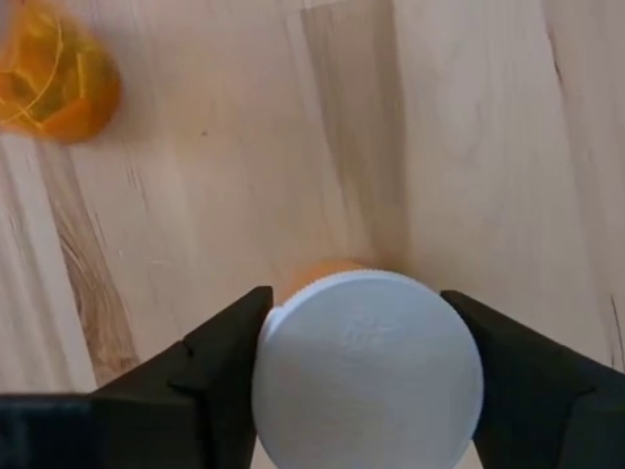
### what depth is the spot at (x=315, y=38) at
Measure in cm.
14.0 centimetres

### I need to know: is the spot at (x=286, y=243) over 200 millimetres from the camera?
nope

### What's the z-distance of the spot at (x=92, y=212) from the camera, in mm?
141 millimetres

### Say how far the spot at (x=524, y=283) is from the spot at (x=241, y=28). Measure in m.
0.128 metres

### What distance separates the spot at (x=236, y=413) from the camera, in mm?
75 millimetres

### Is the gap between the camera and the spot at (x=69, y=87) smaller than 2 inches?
nope

